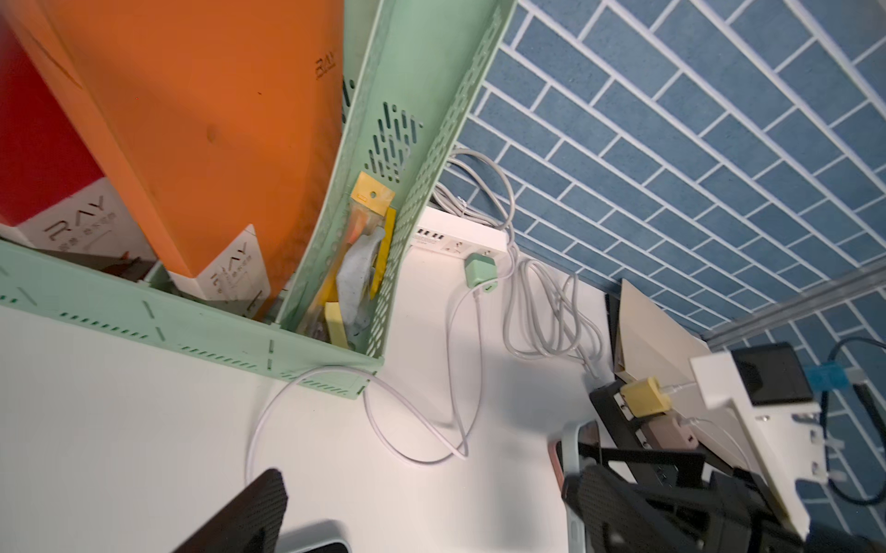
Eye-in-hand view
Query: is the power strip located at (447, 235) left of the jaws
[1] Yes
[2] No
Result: 2
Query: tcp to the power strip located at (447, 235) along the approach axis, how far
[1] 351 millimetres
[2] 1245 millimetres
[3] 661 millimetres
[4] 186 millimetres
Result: 1
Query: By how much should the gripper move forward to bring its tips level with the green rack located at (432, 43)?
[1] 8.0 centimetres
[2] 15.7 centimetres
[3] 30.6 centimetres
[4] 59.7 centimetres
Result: 3
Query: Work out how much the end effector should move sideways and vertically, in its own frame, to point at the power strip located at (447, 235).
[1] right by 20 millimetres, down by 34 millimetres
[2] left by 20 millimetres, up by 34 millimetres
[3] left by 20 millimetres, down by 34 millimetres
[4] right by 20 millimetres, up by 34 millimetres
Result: 1
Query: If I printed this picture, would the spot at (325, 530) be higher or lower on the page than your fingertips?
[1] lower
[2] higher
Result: 1
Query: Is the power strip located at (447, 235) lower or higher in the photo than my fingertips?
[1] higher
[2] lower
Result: 1
